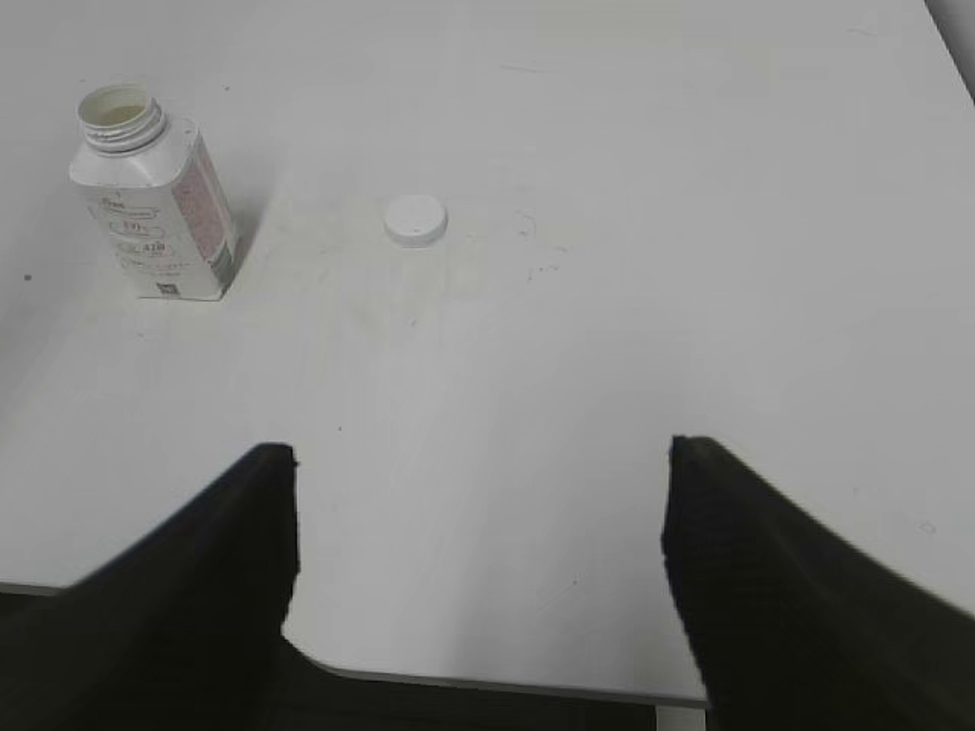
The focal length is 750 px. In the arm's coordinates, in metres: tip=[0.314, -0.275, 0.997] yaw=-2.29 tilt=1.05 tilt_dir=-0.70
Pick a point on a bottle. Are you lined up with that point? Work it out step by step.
Bottle: at (143, 174)
Where the gripper would land, going straight down: (490, 726)
Offset right in the image ≈ -0.166 m
Offset up in the image ≈ 0.235 m
Image right, in the arm's axes = (cos(yaw), sin(yaw)) = (cos(-2.29), sin(-2.29)) = (-0.659, -0.752)
Image up, in the arm's axes = (-sin(yaw), cos(yaw)) = (0.752, -0.659)
Move = offset right × image right + offset up × image up = -0.166 × (-0.659, -0.752) + 0.235 × (0.752, -0.659) = (0.286, -0.030) m
New position = tip + move = (0.314, -0.275) + (0.286, -0.030) = (0.600, -0.305) m
Distance to move = √(0.286² + (-0.030)²) = 0.288 m
Lined up (within 0.02 m)? 0.288 ≥ 0.02, so no
